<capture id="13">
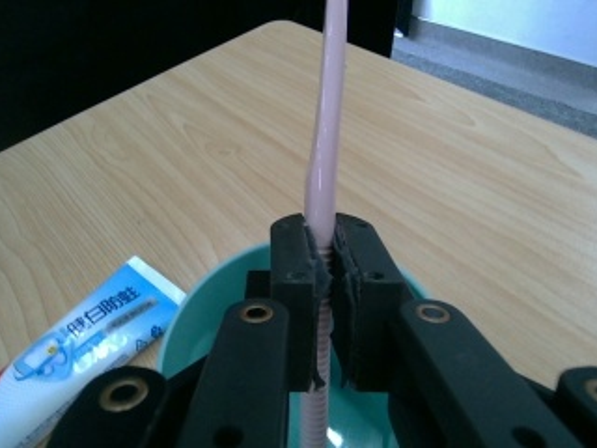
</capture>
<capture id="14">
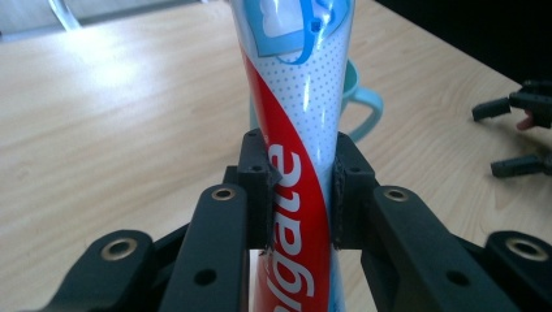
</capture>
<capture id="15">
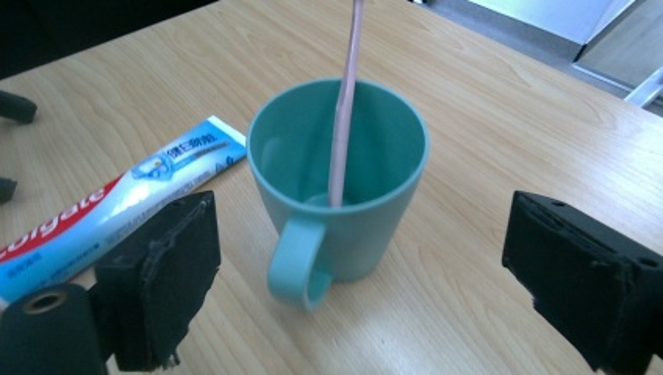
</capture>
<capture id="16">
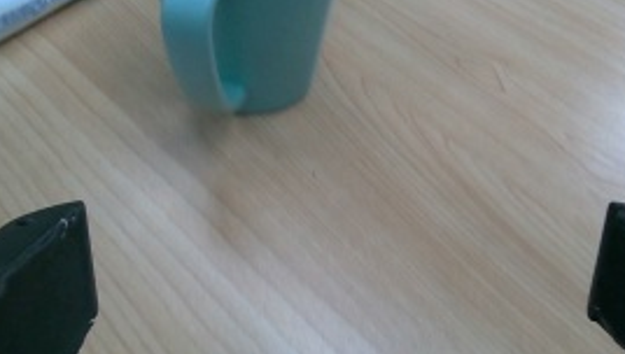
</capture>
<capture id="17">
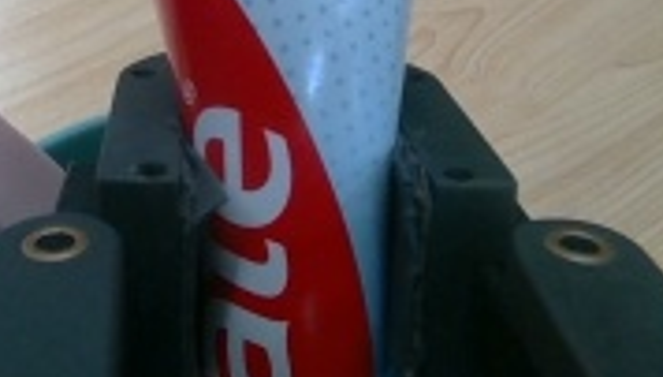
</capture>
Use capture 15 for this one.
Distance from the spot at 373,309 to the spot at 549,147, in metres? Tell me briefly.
Close to 0.209 m.

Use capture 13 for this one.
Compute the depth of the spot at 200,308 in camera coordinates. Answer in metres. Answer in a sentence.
I'd estimate 0.137 m.

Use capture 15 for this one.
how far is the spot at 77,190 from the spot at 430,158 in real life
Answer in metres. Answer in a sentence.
It comes to 0.289 m.

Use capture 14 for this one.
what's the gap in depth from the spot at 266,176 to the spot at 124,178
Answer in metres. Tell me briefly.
Roughly 0.173 m farther from the camera.

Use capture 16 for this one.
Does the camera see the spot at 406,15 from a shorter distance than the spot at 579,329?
nope

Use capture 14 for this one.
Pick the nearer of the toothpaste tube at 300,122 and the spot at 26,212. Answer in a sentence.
It's the toothpaste tube at 300,122.

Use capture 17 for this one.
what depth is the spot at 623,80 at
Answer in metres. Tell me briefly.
Roughly 0.296 m.

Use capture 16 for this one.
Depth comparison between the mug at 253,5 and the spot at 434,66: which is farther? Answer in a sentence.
The spot at 434,66, it's more distant.

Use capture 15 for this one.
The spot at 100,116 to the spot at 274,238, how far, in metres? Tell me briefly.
Roughly 0.225 m in a straight line.

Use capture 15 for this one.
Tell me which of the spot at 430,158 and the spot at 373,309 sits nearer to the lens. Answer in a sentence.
The spot at 373,309 sits closer.

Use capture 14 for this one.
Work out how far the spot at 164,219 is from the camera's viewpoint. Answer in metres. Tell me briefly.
Around 0.234 m.

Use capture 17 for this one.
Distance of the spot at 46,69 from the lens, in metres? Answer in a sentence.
I'd say 0.257 m.

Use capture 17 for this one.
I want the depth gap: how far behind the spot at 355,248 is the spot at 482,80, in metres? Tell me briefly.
Roughly 0.201 m farther from the camera.

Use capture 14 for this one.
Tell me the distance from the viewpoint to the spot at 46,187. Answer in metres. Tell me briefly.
Somewhere near 0.233 m.

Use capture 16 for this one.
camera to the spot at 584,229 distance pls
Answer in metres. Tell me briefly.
Approximately 0.226 m.

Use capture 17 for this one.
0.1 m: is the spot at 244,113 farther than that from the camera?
nope

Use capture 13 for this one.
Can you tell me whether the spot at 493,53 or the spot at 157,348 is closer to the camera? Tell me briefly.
The spot at 157,348, it seems.

